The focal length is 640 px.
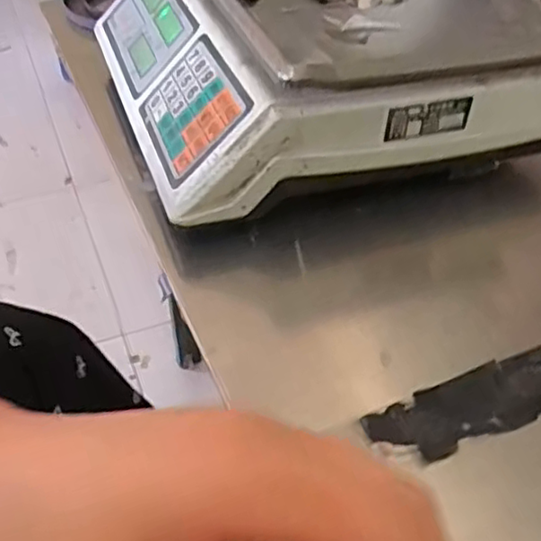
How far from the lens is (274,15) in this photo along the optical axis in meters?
0.453

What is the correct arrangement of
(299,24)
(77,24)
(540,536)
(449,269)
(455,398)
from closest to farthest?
(540,536)
(455,398)
(299,24)
(449,269)
(77,24)

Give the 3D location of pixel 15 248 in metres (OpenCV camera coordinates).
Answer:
(-0.705, -0.063, 1.748)

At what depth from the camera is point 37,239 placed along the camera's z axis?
68.16 inches

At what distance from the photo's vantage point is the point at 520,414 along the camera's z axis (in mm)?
356

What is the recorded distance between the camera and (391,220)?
1.651 ft

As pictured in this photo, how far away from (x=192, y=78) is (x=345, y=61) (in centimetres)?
12.7

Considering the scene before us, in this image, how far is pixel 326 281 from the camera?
508 millimetres

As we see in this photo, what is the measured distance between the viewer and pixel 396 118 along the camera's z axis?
44.2 cm

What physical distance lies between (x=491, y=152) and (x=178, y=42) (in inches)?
10.30

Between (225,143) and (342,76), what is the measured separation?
0.282ft

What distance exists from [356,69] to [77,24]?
44.7cm

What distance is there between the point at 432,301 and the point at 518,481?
0.244m

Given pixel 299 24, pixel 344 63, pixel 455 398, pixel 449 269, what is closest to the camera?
pixel 455 398

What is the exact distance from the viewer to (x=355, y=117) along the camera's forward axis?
43.1 cm

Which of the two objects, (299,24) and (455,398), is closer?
(455,398)

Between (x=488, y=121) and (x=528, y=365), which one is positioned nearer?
(x=528, y=365)

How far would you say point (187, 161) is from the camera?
0.451 metres

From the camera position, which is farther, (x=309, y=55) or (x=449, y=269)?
(x=449, y=269)

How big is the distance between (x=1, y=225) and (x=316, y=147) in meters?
1.479

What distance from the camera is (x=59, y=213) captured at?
5.579ft

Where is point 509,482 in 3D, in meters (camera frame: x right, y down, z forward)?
(0.118, 0.105, 0.327)

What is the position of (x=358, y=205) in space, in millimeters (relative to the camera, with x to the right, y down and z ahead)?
(65, -49, 485)
